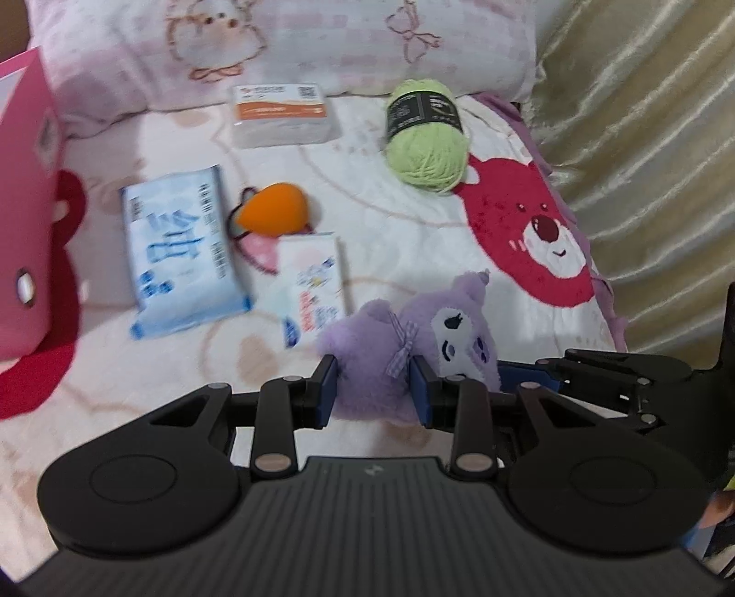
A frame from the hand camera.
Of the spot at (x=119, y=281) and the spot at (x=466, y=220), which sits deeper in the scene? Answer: The spot at (x=466, y=220).
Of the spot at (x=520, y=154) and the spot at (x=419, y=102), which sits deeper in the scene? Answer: The spot at (x=520, y=154).
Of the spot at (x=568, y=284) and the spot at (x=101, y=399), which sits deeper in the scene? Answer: The spot at (x=568, y=284).
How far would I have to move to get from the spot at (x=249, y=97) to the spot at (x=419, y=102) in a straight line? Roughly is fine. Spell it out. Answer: Sixteen centimetres.
